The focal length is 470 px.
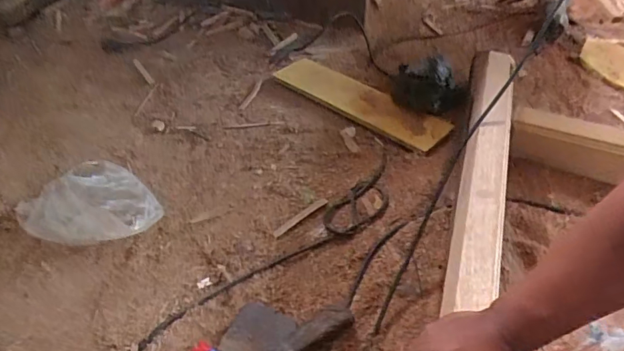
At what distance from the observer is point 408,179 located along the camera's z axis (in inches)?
37.30

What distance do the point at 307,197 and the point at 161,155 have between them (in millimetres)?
359

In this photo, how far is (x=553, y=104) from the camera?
3.726 feet

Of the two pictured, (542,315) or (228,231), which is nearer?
(542,315)

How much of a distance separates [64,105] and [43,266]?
515mm

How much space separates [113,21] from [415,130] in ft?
3.238

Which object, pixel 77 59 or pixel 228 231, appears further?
pixel 77 59

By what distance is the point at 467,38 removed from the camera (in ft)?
4.542

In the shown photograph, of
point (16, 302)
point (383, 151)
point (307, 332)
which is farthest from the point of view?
point (383, 151)

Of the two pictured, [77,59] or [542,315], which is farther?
[77,59]

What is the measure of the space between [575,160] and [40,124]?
1227 millimetres

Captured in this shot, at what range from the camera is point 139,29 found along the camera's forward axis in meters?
1.419

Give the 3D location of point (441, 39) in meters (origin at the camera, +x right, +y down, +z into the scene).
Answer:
(0.386, -0.406, 1.397)

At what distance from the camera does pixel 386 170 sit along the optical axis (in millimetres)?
984

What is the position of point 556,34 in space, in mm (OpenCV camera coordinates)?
(690, -398, 1323)

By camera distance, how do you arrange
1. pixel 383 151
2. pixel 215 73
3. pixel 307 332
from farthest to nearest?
1. pixel 215 73
2. pixel 383 151
3. pixel 307 332

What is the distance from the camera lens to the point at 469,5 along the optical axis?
1.568 m

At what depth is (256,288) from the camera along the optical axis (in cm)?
79.1

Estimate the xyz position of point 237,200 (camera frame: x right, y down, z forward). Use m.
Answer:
(-0.151, 0.050, 0.941)

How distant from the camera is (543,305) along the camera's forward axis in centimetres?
47.0

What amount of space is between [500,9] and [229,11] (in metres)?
0.854

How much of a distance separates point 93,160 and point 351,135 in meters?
0.570

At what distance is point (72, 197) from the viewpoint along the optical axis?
90.8 cm
